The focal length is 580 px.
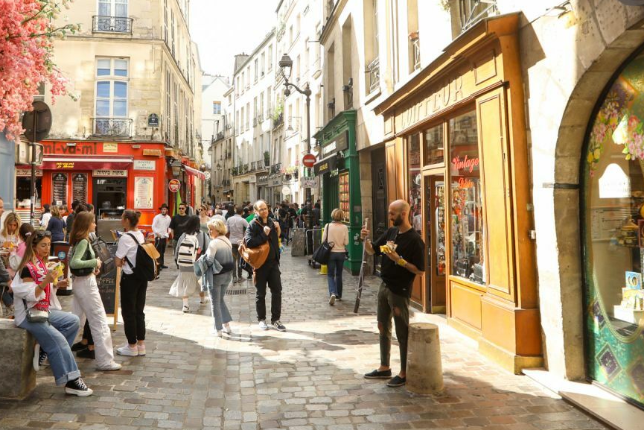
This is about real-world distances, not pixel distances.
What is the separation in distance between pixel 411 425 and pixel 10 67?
541 cm

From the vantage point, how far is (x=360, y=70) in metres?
14.1

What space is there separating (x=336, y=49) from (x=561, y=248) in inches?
468

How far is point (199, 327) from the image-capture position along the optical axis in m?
8.56

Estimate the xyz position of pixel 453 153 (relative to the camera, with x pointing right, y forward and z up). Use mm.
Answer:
(1809, 8568, 906)

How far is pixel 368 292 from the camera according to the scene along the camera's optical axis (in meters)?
12.0

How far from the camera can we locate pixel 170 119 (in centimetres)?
2565

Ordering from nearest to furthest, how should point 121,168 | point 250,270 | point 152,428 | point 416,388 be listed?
point 152,428 → point 416,388 → point 250,270 → point 121,168

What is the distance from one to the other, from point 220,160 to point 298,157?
2731 centimetres

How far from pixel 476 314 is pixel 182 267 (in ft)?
13.8

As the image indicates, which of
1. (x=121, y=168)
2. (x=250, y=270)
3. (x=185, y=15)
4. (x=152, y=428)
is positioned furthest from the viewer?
(x=185, y=15)

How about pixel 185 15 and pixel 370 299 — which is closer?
pixel 370 299

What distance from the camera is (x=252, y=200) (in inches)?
1750

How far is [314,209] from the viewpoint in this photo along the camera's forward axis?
64.1ft

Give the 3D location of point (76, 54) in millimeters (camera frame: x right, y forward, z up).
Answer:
(-9700, 21503, 6349)

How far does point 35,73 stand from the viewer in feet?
20.9

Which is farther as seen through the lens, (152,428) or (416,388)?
(416,388)

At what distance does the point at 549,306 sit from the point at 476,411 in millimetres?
1472

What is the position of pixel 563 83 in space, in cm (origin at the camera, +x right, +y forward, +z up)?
(220, 570, 124)

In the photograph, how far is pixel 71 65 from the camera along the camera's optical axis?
2145cm

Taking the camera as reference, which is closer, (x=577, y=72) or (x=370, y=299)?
(x=577, y=72)

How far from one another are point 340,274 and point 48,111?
18.6 ft

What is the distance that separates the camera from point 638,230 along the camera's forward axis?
17.7 ft
